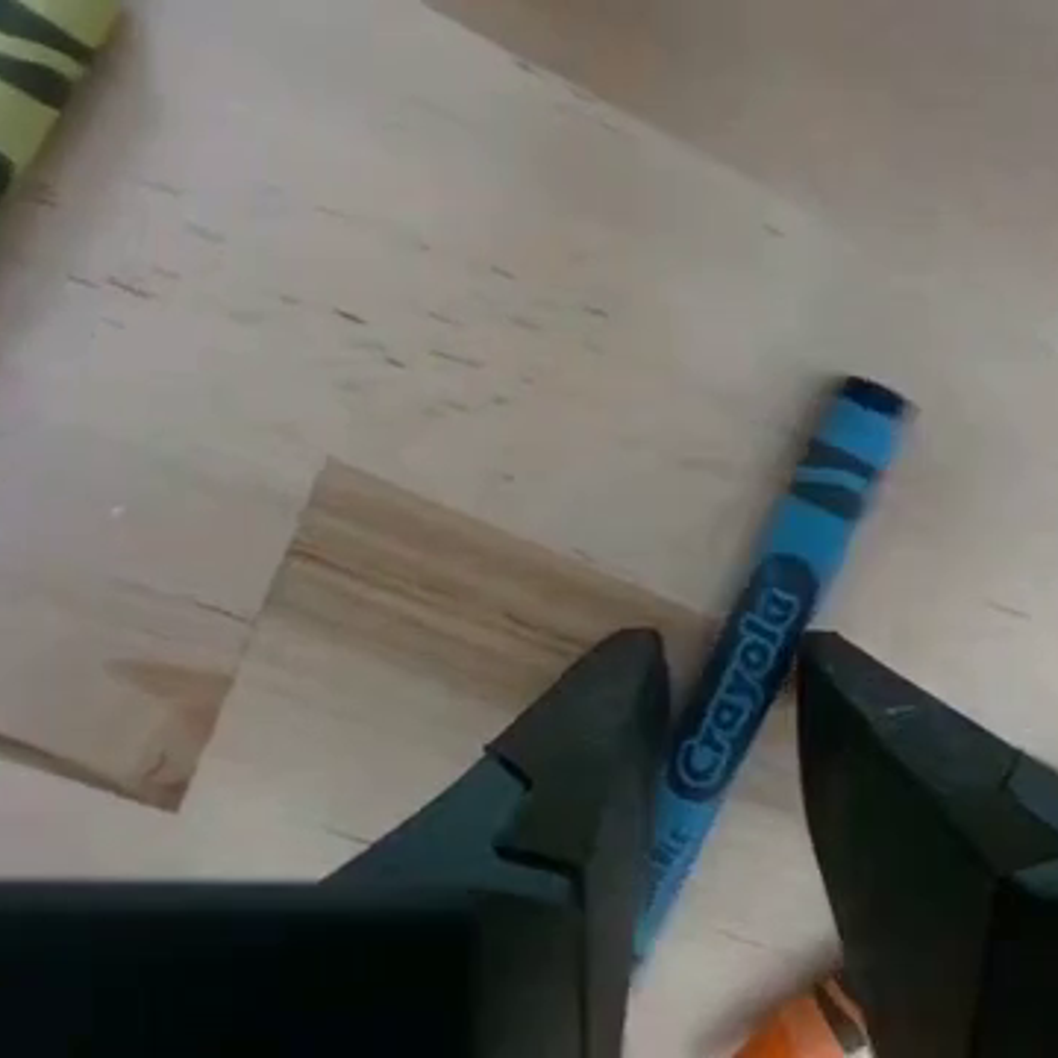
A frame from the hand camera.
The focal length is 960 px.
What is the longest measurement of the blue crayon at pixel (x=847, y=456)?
0.058 m
